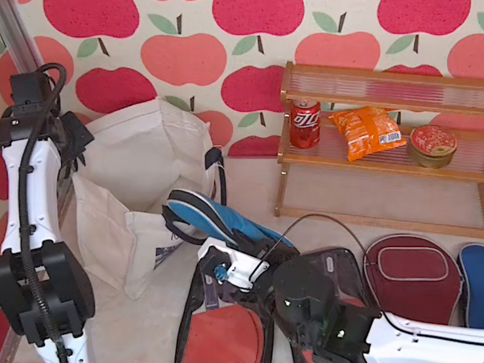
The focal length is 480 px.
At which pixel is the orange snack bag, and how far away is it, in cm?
(365, 132), 100.5 cm
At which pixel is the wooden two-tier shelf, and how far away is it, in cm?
(379, 123), 101.4 cm
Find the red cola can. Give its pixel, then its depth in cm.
(304, 114), 96.4 cm
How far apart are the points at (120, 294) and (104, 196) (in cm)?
23.6
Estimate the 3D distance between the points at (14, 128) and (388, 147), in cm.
69.4
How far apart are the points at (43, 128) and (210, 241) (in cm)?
28.5
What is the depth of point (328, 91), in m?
1.131
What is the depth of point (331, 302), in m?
0.556
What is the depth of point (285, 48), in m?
1.044
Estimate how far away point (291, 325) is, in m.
0.586
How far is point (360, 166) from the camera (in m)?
1.002
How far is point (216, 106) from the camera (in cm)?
115.1
